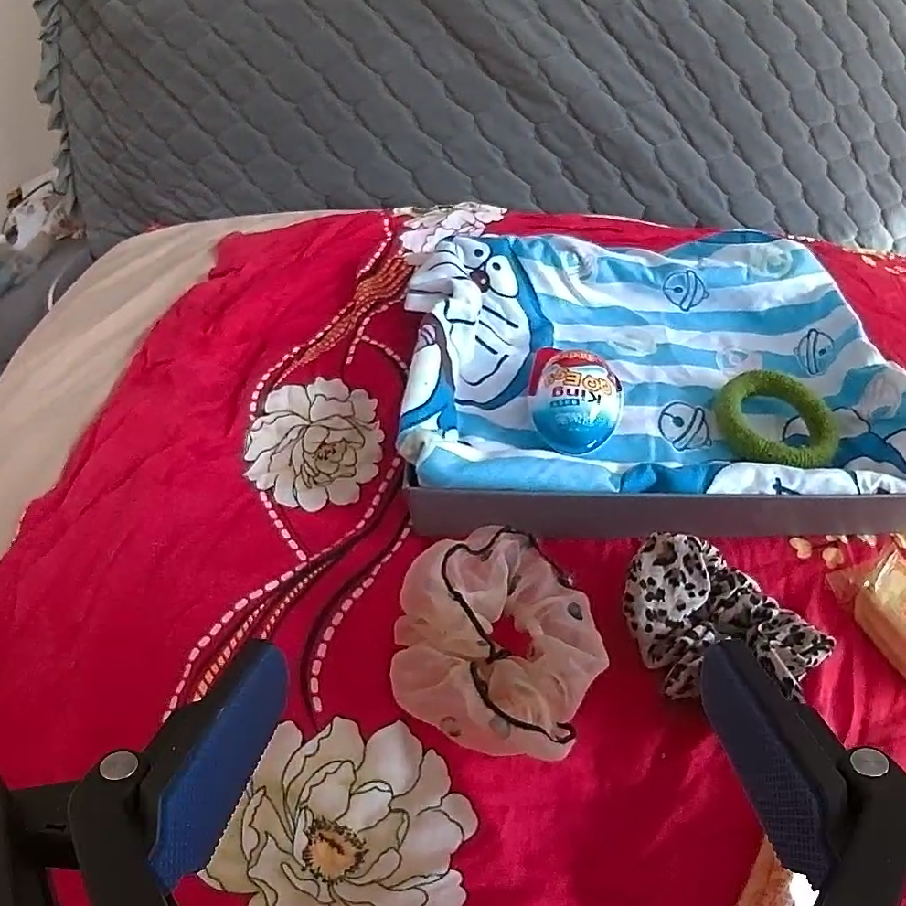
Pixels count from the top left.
Query: If you ran a tape measure from the lens to each object, which of the blue egg toy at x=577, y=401 or the pale pink scrunchie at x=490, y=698 would give the larger reading?
A. the pale pink scrunchie
B. the blue egg toy
Result: B. the blue egg toy
Query: Would a person facing the camera need to reach to their left to get the grey quilted headboard at x=780, y=46?
A. yes
B. no
Result: A. yes
